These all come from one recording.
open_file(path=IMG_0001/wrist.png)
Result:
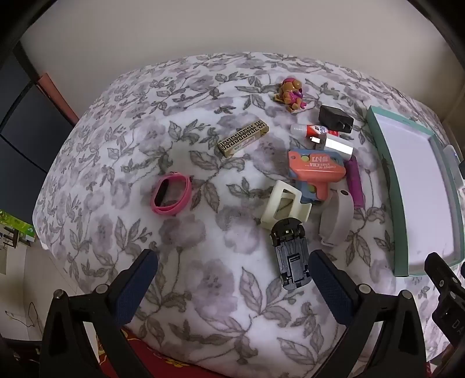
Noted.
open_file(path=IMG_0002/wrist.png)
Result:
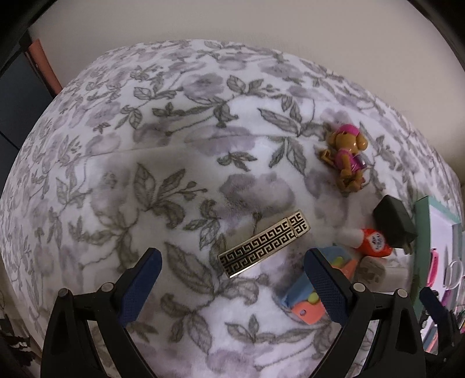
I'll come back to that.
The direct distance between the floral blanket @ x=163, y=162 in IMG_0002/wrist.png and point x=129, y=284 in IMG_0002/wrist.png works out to 129 mm.
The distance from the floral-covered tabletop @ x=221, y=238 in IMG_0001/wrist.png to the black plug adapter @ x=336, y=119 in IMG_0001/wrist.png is 226 mm.
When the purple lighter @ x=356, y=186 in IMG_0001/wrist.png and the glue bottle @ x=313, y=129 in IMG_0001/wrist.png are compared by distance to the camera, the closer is the purple lighter.
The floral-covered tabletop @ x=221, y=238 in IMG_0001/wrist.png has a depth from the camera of 207 mm.
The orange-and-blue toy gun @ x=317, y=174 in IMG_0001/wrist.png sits 181 mm from the camera.
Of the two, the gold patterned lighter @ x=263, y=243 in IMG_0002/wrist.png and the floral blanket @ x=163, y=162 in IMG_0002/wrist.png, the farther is the floral blanket.
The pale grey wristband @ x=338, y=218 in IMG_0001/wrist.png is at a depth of 152 mm.
